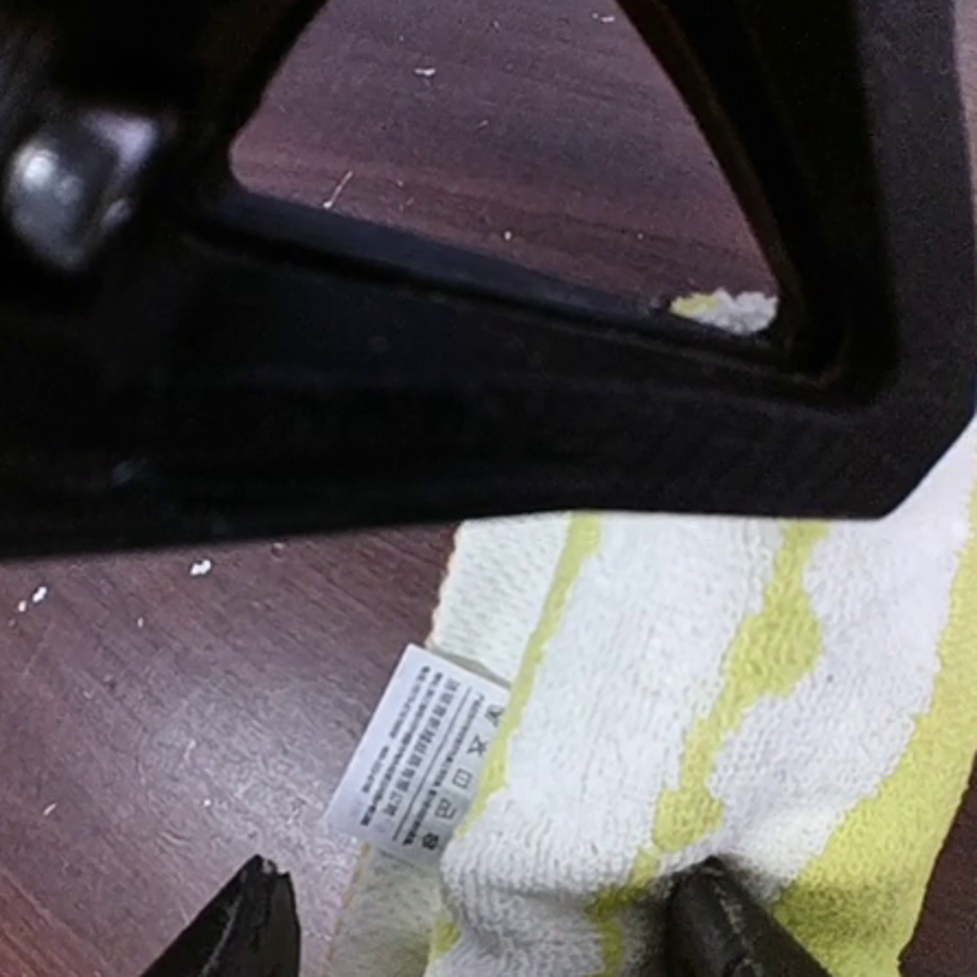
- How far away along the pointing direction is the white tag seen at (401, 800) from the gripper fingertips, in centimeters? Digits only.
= 1.7
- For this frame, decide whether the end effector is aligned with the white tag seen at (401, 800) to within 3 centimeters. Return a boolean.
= true
